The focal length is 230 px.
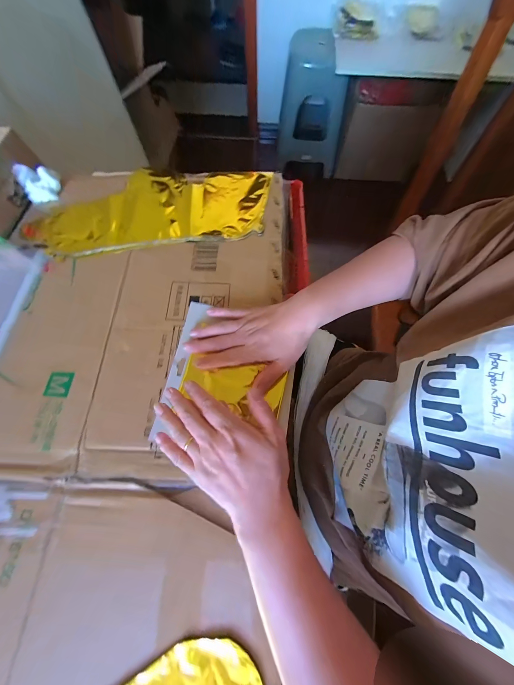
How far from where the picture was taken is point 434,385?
0.201m

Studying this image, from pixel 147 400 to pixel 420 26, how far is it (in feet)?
7.311

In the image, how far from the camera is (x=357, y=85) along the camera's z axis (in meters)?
1.138

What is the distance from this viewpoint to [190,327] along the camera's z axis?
330mm

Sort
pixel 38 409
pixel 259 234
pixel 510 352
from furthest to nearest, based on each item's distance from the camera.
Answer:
pixel 259 234
pixel 38 409
pixel 510 352

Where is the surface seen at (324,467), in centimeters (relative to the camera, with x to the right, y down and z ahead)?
(10.4, 19.3, 35.9)

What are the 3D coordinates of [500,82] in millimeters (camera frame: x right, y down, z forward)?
(529, -566, 510)

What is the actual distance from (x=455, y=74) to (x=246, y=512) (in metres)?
1.878

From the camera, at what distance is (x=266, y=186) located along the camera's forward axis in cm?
43.8

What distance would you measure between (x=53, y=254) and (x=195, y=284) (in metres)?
0.247

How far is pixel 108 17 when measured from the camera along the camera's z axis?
2.942 feet

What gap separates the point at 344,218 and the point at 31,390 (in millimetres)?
2038

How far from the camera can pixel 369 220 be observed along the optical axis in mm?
1801

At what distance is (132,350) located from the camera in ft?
1.070

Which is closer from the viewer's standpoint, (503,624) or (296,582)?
(503,624)

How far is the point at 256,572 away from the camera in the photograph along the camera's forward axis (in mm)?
190

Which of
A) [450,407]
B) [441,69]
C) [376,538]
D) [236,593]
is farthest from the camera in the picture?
[441,69]

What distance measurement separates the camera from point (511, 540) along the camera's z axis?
0.137 m

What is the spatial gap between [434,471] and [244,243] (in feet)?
1.223

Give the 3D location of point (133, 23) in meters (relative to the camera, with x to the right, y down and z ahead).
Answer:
(-0.482, -1.245, 0.914)

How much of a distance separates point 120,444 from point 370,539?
0.285m

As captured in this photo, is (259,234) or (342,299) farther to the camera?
(259,234)

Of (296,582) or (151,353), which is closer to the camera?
(296,582)
